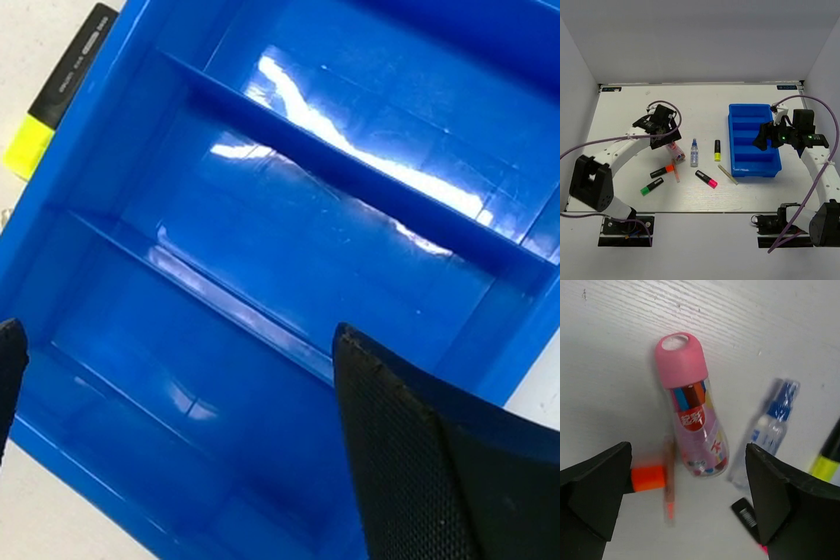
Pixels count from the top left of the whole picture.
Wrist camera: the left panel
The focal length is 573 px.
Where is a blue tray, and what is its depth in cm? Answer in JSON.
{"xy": [86, 161], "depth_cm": 25.1}
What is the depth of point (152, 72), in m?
0.257
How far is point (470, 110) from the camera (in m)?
0.268
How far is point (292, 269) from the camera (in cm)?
29.1
